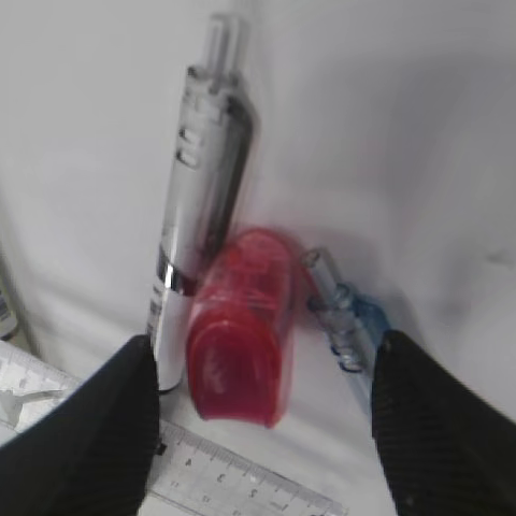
the red pencil sharpener at [240, 328] gripper-relative location (millimetres; count right and down and forward as positive)	-4, -17, -17
jaw tip to the ruler at [189, 472] distance (millimetres)	53
